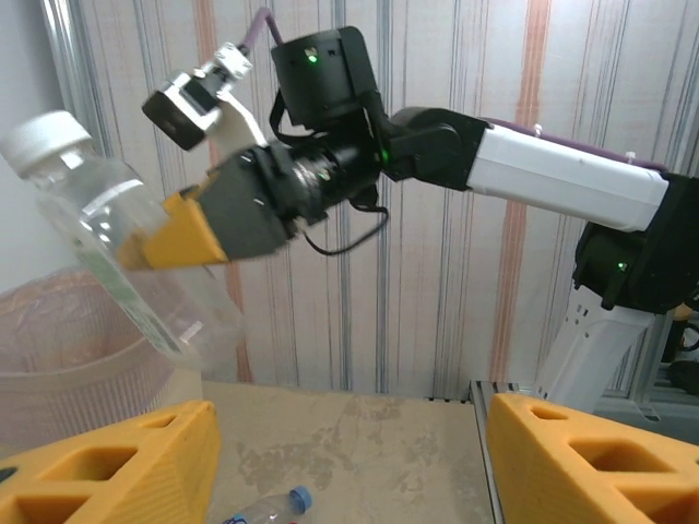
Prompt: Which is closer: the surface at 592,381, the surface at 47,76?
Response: The surface at 592,381.

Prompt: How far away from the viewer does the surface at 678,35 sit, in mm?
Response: 607 millimeters.

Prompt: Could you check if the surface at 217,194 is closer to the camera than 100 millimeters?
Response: Nope.

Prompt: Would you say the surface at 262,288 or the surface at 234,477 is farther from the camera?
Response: The surface at 262,288.

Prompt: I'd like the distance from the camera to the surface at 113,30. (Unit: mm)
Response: 727 millimeters.

